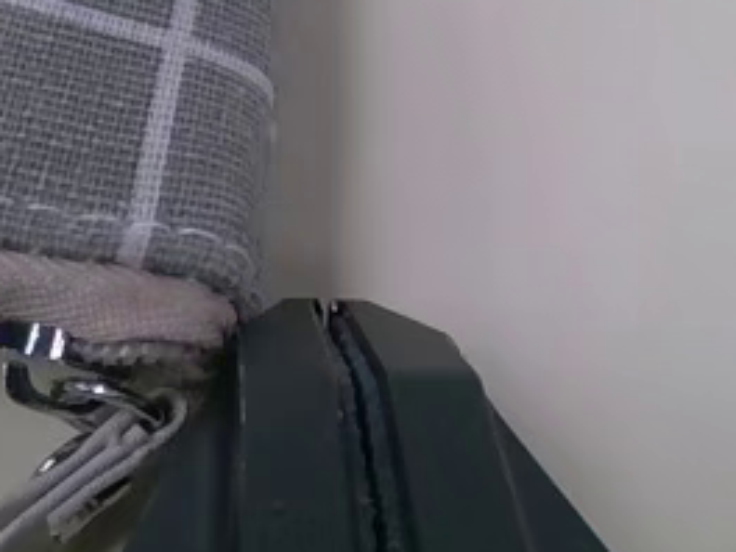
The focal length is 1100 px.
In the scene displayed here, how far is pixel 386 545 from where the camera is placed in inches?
2.53

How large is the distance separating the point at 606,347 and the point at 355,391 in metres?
0.05

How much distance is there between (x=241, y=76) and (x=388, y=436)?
0.04 metres

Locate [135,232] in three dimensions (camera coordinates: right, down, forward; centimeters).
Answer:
(-1.7, -0.3, 7.9)

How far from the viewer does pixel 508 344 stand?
0.363ft

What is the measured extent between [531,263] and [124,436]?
0.05m

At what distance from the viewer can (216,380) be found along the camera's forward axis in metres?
0.08

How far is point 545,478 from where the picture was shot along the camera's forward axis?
0.231 ft

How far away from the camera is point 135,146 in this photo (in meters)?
0.08

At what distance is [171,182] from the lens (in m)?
0.08

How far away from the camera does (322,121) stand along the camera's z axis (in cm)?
11.9

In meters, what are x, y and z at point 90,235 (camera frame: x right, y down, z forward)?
(-0.020, -0.003, 0.078)

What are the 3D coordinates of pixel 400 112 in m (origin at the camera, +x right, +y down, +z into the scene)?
(0.003, -0.018, 0.123)

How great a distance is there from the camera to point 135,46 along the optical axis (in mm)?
91

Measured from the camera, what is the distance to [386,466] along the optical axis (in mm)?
68

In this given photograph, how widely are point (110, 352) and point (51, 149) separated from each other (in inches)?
0.63
